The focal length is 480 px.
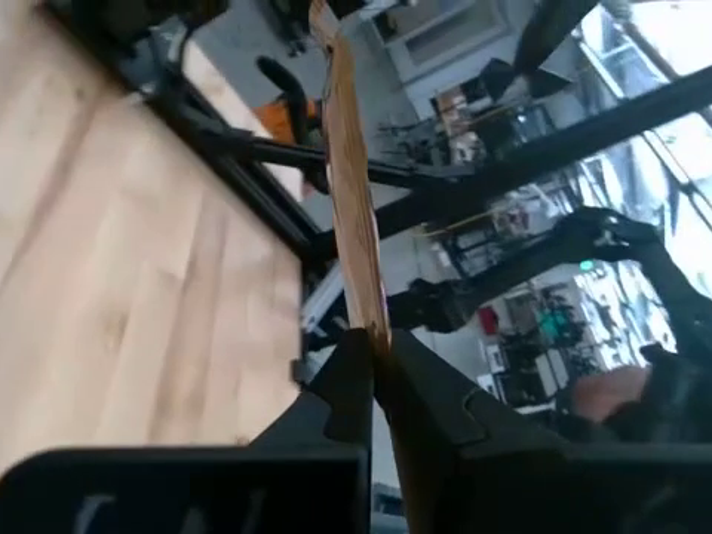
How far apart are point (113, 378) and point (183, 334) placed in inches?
3.37

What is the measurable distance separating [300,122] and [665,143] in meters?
3.699

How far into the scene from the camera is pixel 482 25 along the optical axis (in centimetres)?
484.0

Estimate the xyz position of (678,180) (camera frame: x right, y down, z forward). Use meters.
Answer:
(2.663, -0.716, 4.054)

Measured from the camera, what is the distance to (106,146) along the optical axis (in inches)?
15.90

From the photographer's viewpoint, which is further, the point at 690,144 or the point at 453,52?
the point at 453,52

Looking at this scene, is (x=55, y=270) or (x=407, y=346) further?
(x=55, y=270)

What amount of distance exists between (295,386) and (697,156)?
4.498 m

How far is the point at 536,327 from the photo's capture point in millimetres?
5305

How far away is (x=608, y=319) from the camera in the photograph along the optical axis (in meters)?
4.715

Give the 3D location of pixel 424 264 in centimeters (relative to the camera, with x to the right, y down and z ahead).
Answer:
(71.7, -2.1, 508.7)

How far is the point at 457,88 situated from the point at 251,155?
5.320 meters

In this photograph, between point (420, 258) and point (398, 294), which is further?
point (420, 258)

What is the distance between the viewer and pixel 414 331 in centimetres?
87.5

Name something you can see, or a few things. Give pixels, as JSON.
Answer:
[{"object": "sachet", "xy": [350, 193]}]

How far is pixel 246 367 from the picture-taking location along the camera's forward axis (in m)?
0.480

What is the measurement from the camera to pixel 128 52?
43.6cm

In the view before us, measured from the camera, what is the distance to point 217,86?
61.1cm
